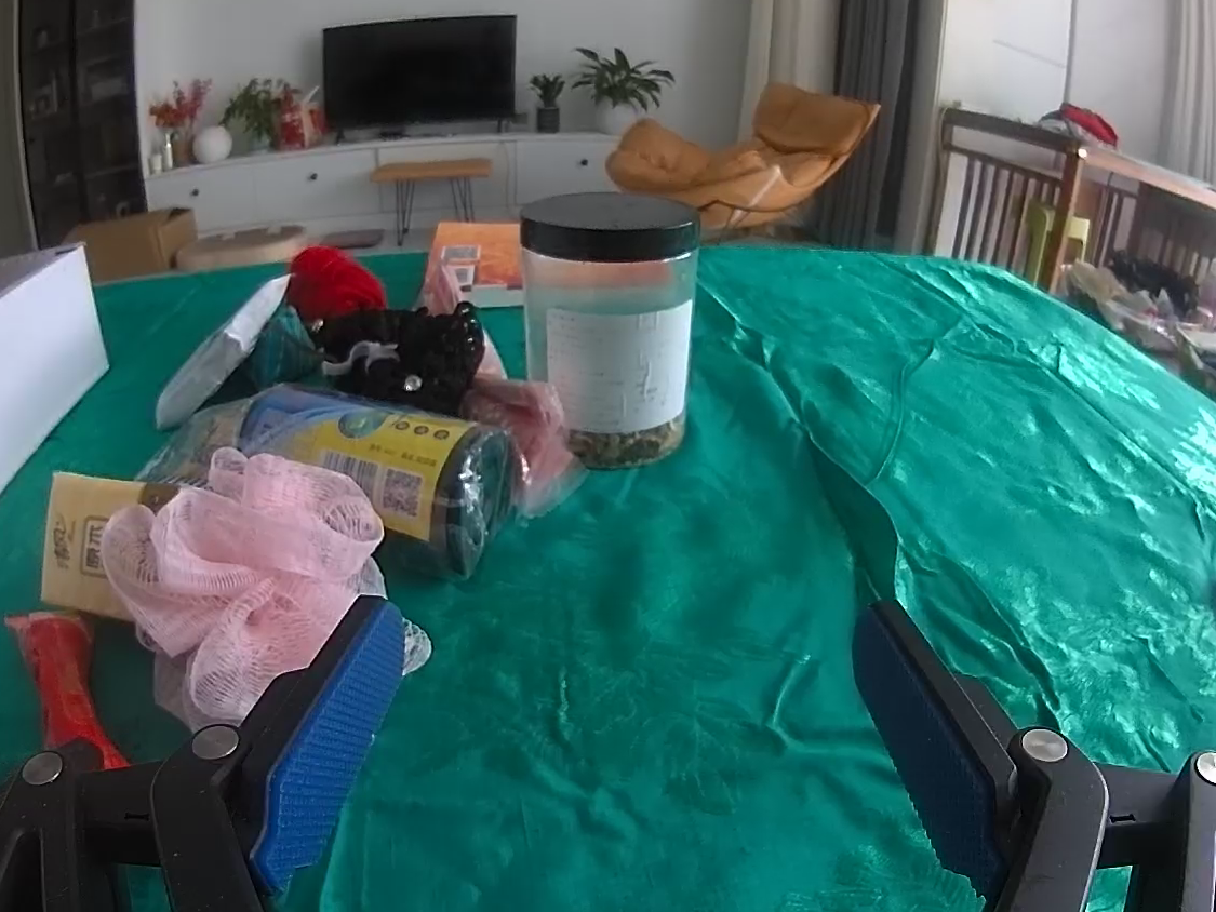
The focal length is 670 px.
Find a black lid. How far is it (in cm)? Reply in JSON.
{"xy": [611, 229], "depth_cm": 26.5}
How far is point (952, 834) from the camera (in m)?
0.066
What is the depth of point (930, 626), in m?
0.229
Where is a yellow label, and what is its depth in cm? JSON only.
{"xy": [404, 468], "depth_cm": 22.7}
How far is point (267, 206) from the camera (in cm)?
253.1
